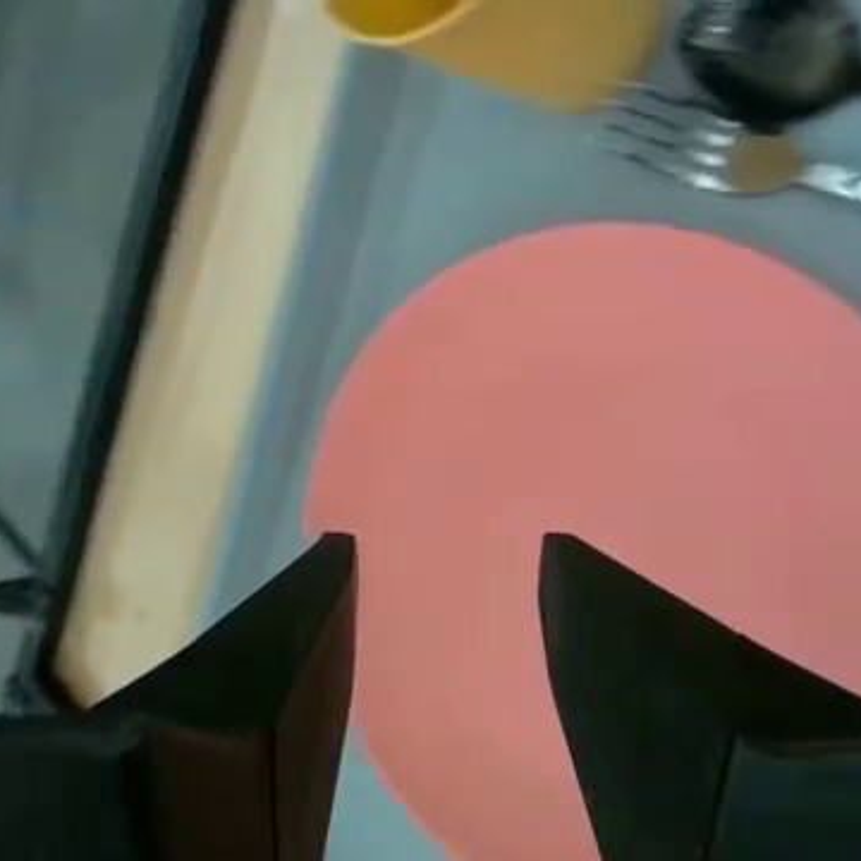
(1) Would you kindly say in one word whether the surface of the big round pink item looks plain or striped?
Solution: Plain
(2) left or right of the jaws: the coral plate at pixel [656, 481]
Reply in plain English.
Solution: Looks like right.
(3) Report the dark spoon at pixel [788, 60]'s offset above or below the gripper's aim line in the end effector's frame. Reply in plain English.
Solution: Around 8.4 cm up, I think.
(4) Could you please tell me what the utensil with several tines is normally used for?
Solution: It is normally used for picking up food to eat.
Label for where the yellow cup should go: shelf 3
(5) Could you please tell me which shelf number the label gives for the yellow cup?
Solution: The label gives shelf 3 for the yellow cup.
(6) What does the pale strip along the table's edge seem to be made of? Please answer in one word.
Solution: Wood
